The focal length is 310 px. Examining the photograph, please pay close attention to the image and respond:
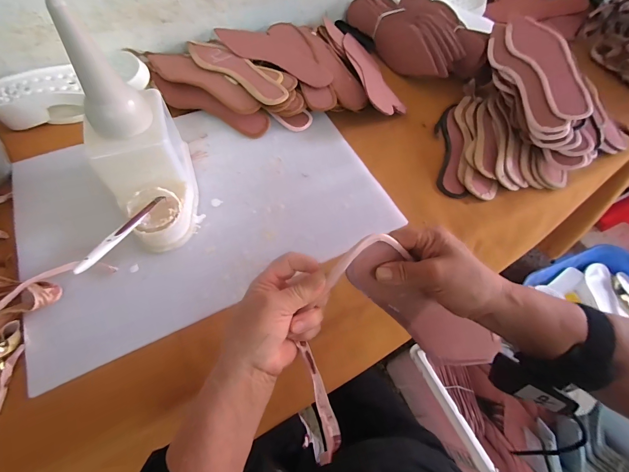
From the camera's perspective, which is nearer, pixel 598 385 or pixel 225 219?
pixel 598 385

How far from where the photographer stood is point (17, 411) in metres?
0.34

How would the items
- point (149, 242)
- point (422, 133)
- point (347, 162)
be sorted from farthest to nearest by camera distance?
point (422, 133), point (347, 162), point (149, 242)

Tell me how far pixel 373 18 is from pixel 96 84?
1.956 ft

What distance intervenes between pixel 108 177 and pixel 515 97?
64.8 cm

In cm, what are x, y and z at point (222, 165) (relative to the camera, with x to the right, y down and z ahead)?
(-15.2, -11.6, 50.8)

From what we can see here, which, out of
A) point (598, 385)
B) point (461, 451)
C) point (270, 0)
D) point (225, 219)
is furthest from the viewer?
point (461, 451)

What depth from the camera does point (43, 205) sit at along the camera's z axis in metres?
0.48

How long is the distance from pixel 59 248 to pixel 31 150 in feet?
0.66

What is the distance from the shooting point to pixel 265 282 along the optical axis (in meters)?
0.28

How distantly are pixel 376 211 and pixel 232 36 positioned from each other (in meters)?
0.47

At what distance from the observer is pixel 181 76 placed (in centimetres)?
56.1

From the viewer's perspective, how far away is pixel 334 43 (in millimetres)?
608

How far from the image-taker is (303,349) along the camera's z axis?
28.7 cm

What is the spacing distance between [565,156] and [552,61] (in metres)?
0.17

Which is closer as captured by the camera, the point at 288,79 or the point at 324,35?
the point at 288,79

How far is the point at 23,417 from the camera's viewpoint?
33.8 cm

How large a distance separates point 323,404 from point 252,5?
2.353 ft

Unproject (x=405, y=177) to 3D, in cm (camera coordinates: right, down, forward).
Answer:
(15.2, -9.9, 51.7)

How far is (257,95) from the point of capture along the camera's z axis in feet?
1.74

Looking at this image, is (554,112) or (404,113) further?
(404,113)

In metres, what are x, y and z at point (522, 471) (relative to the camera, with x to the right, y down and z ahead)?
(0.523, 0.590, 0.772)

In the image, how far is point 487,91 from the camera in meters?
0.61
